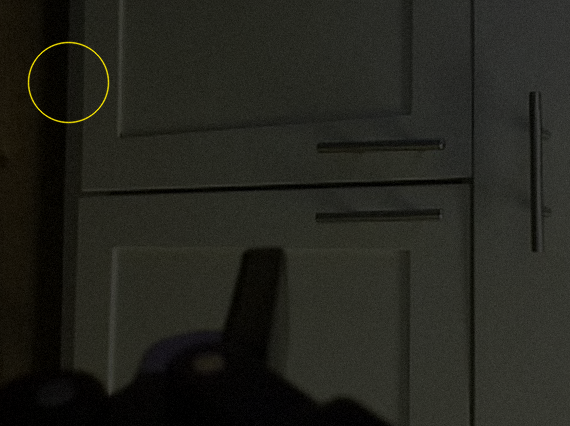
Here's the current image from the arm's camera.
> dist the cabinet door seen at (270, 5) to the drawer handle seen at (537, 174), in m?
Roughly 0.417 m.
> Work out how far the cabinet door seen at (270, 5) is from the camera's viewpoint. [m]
Roughly 1.046 m.
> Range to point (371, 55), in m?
Roughly 0.954 m.
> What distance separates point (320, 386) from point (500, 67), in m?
Roughly 0.412 m.
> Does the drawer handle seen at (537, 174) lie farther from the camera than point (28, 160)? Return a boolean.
False
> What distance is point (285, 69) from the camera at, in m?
Roughly 1.030 m.
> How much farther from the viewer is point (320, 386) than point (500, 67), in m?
Roughly 0.131 m.
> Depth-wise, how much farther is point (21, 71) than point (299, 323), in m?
Roughly 0.289 m.
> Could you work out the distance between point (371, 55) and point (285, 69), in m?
Roughly 0.123 m.
